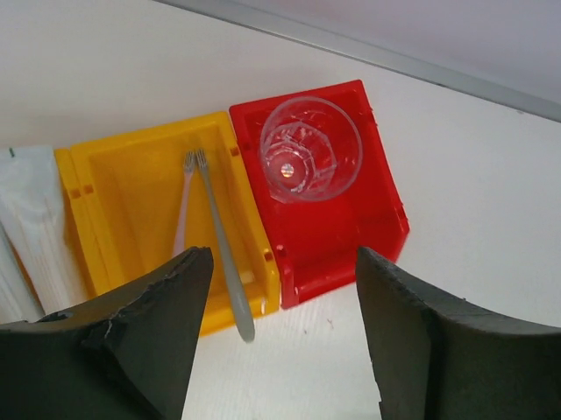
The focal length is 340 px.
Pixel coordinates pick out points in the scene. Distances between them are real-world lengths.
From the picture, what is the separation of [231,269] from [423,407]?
0.233m

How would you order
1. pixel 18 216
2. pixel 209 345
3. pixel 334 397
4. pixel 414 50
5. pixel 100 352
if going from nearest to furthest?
pixel 100 352 < pixel 18 216 < pixel 209 345 < pixel 334 397 < pixel 414 50

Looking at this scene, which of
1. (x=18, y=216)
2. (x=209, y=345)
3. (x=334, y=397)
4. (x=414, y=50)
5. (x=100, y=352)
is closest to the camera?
(x=100, y=352)

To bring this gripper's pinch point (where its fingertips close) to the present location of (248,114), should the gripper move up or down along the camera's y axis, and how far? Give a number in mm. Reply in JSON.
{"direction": "up", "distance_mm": 96}

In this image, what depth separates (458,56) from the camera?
0.402m

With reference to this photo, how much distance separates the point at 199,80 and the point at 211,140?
9.2 cm

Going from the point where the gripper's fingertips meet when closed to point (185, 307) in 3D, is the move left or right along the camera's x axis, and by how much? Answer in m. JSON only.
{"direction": "left", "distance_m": 0.032}

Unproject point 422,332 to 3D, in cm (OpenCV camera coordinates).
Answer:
(3.1, 2.6, 7.5)

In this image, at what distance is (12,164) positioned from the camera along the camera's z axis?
0.231m

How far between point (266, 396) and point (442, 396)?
12.21 inches

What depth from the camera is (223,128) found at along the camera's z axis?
269mm

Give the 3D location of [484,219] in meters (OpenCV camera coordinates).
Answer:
(0.243, 0.007, 0.406)

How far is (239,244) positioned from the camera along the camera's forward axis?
1.034 ft

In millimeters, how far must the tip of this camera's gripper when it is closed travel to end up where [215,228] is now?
172

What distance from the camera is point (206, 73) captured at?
0.349 m

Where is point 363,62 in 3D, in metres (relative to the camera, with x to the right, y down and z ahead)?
(0.094, -0.173, 0.391)

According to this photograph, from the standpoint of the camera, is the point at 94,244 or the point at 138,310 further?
the point at 94,244

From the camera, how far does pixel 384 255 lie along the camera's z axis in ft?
1.063

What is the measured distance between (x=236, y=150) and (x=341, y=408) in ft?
0.927

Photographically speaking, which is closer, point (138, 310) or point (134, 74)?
point (138, 310)

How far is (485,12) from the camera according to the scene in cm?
33.1

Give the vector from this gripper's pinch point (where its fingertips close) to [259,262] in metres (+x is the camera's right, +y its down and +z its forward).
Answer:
(-0.018, 0.022, 0.132)

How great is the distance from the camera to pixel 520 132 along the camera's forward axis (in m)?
0.427

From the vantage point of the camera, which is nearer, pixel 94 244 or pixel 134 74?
pixel 94 244

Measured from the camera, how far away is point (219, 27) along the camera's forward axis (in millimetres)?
356

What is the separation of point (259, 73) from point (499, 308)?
1.259ft

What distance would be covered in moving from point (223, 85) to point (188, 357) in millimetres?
297
